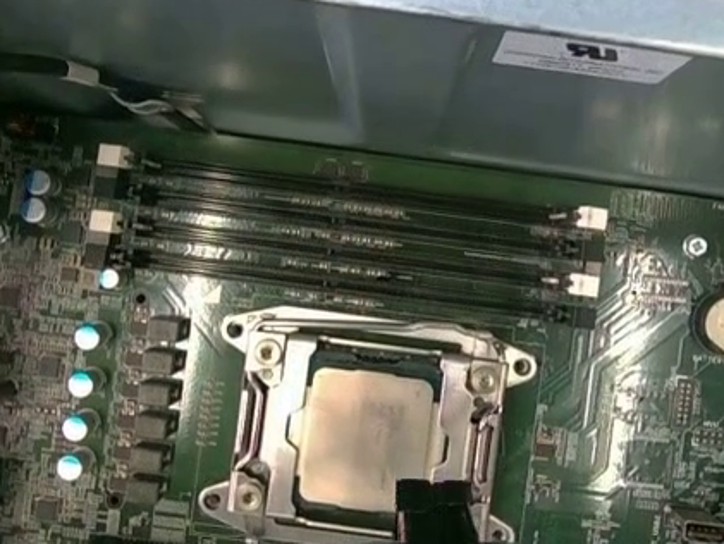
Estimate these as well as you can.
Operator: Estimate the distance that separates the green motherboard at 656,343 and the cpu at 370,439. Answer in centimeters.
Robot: 10 cm
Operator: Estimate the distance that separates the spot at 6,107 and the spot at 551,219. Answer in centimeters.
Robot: 18 cm
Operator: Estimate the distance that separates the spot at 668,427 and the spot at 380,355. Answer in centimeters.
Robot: 10 cm
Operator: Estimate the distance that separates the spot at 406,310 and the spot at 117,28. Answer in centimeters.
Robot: 12 cm
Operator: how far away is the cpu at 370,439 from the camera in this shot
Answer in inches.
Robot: 8 in
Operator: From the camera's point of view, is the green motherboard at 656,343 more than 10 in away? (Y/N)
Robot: N
